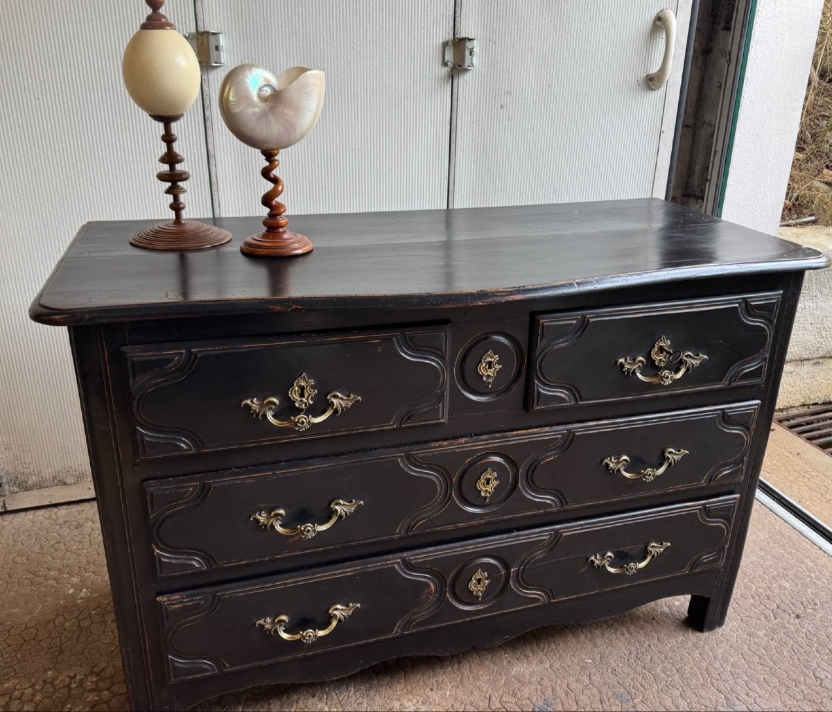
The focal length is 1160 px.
The length of the wooden top of chest is what? No need to be exact. Answer in a sentence. The overall length of the wooden top of chest works out to 4 ft.
Tell me the actual length of the drawer front panel at x=441, y=488. No need to be exact. Answer in a sentence. Judging from the image, the drawer front panel at x=441, y=488 is about 3 ft long.
Which is farther out, the white door handle at x=669, y=48 or the drawer front panel at x=441, y=488? Answer in a sentence. As for the white door handle at x=669, y=48 and the drawer front panel at x=441, y=488, the farther away is the white door handle.
What is the Euclidean distance between the ribbed wooden base at x=179, y=236 and the nautilus shell at x=271, y=104? No need to be exact. Answer in a sentence. Measured point to point, the ribbed wooden base at x=179, y=236 and the nautilus shell at x=271, y=104 are 1 ft apart.
